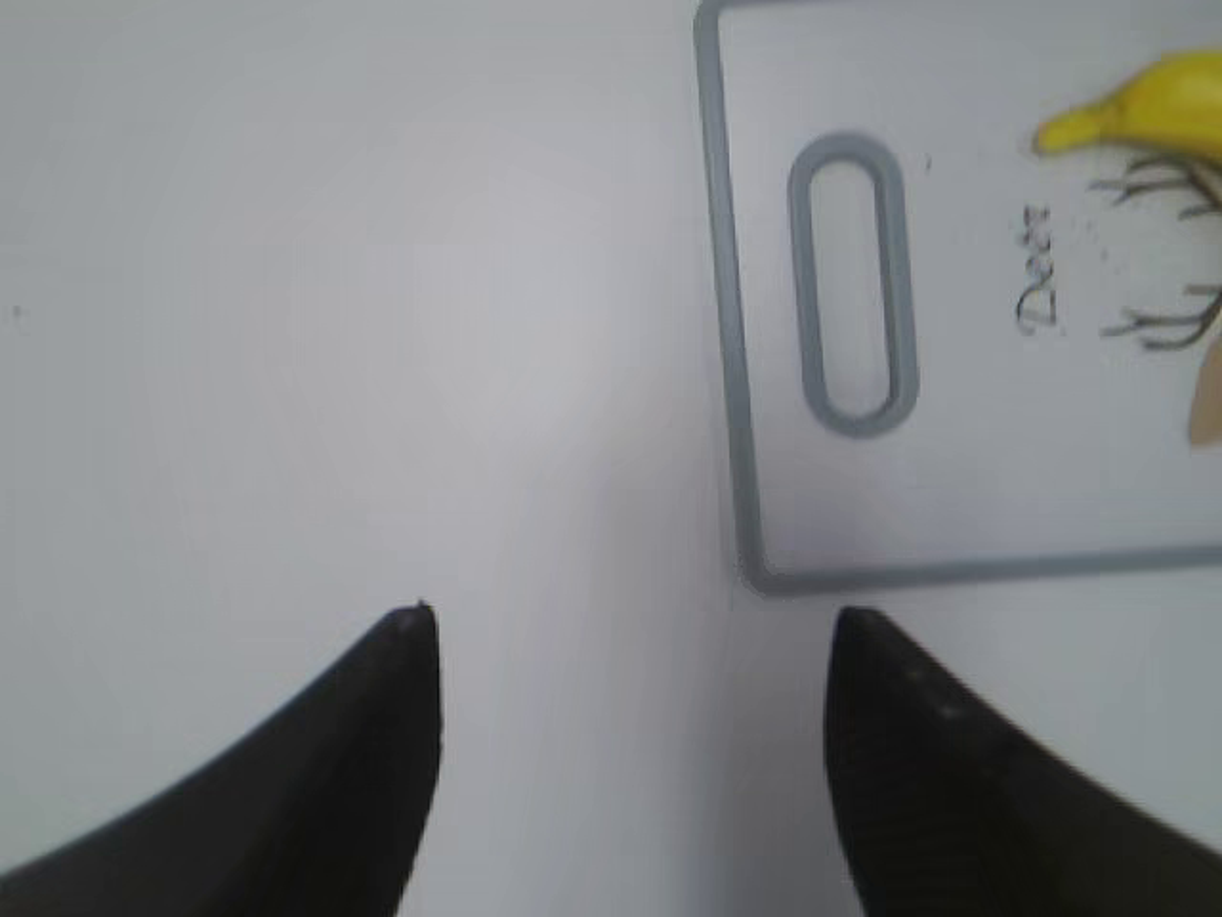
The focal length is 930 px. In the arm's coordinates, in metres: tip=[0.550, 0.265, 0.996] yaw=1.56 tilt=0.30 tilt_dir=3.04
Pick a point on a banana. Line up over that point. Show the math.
Banana: pixel (1169, 109)
Going straight down, the gripper lands at: (606, 484)
Error right in the picture ≈ 0.181 m
Error up in the picture ≈ 0.128 m
Picture right, in the arm's axes = (cos(yaw), sin(yaw)) = (cos(1.56), sin(1.56)) = (0.011, 1.000)
Picture up, in the arm's axes = (-sin(yaw), cos(yaw)) = (-1.000, 0.011)
Move = error right × picture right + error up × picture up = 0.181 × (0.011, 1.000) + 0.128 × (-1.000, 0.011) = (-0.126, 0.182) m
New position = tip + move = (0.550, 0.265) + (-0.126, 0.182) = (0.424, 0.447) m
Distance to move = √((-0.126)² + 0.182²) = 0.221 m
Lined up already (within 0.02 m)? 0.221 ≥ 0.02, so no
